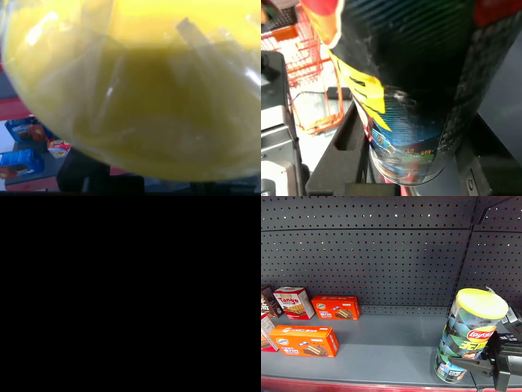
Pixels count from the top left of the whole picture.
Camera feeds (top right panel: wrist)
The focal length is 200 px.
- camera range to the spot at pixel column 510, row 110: 0.28 m
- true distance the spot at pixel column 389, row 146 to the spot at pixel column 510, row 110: 0.27 m
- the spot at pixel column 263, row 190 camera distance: 0.35 m
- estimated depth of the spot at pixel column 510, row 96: 0.30 m
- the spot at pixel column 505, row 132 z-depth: 0.26 m
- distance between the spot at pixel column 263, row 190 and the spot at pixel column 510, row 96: 0.44 m
